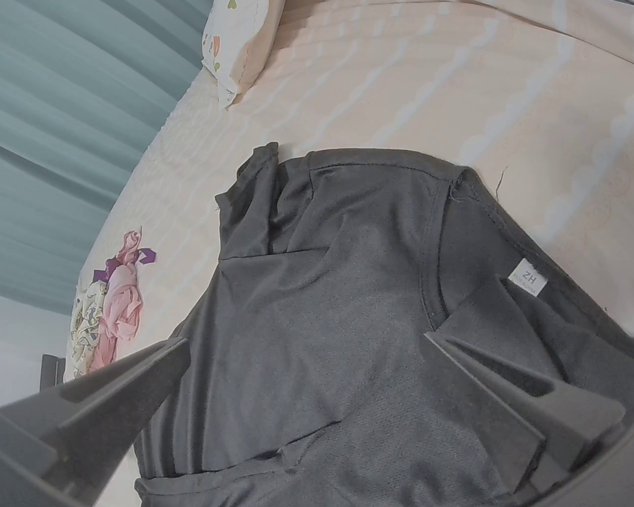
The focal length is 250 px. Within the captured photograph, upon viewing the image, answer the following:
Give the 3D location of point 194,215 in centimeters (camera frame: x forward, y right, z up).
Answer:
(38.7, -20.1, 5.8)

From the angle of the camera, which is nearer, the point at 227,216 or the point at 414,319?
the point at 414,319

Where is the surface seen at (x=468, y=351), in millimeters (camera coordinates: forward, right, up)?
(79, 52, -35)

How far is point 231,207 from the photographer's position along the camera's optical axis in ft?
0.865

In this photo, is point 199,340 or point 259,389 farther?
point 199,340

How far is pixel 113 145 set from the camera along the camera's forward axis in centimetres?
111.0

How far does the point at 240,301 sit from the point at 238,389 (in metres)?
0.085

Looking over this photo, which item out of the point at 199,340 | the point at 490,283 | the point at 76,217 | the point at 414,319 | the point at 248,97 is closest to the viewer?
the point at 490,283

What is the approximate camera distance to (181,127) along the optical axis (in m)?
0.648

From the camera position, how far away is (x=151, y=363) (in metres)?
0.070

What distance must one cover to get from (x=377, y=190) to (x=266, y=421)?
21.2cm

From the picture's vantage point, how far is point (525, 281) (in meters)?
0.122

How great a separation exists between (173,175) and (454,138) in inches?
22.79

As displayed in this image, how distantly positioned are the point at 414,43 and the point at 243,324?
0.349 metres

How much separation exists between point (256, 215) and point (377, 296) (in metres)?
0.143

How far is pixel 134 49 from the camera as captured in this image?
81.2cm

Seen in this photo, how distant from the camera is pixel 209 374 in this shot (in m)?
0.253

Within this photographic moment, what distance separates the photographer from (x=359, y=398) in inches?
6.23

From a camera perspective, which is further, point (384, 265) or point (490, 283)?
point (384, 265)

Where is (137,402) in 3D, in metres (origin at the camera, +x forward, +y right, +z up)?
(0.060, -0.051, -0.046)

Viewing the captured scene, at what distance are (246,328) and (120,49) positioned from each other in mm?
1481

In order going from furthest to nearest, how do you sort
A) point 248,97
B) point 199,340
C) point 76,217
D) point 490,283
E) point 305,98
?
point 76,217 > point 248,97 > point 305,98 > point 199,340 > point 490,283

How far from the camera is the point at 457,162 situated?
0.553 feet
